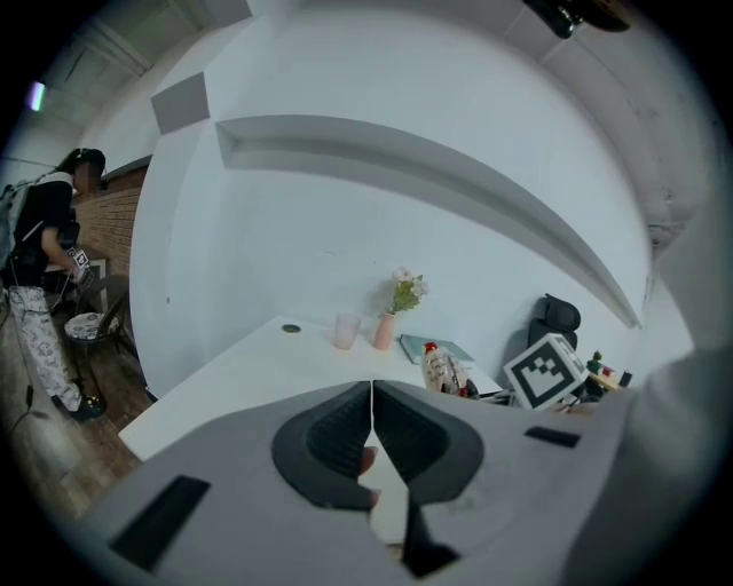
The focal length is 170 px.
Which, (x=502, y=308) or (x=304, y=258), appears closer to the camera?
(x=304, y=258)

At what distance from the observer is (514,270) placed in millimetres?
675

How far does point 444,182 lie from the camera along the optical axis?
606 millimetres

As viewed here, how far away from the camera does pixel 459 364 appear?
0.809 feet

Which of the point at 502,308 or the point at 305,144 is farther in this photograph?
the point at 502,308

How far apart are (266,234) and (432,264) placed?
2.221 ft

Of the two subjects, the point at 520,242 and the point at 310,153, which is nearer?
the point at 310,153

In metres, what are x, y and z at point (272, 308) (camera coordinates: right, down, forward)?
(-0.397, 0.063, 0.662)

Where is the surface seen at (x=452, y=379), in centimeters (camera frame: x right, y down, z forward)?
(12.8, 12.9, 22.8)

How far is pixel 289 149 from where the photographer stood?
562mm

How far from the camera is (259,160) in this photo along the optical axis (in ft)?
1.848

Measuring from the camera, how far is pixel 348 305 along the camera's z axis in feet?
2.203

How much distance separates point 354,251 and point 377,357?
390 millimetres

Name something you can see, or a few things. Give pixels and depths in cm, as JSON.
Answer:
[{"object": "plastic bottle", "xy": [441, 370], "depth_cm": 24.2}]

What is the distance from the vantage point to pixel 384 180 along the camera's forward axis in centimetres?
60.1

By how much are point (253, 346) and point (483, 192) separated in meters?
1.028

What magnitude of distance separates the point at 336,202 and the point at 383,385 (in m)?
0.666

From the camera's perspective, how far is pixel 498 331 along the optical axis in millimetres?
720
